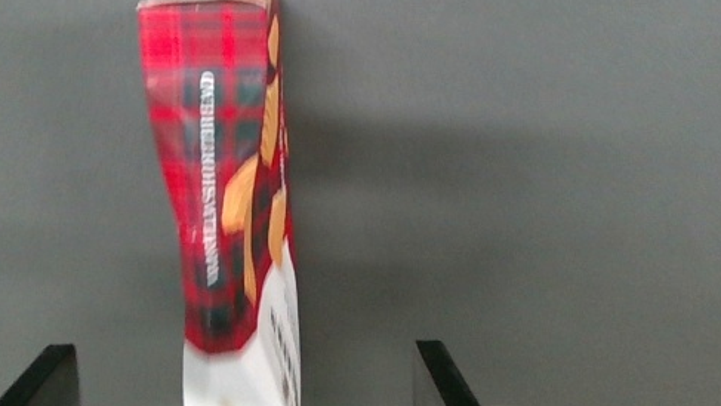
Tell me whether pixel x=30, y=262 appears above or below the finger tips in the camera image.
Above

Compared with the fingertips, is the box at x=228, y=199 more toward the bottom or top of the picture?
Top

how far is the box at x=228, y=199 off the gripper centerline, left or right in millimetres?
Left 6 millimeters

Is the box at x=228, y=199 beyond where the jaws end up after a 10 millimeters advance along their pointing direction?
Yep

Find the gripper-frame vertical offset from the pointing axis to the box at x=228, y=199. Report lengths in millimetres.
Up 36 millimeters

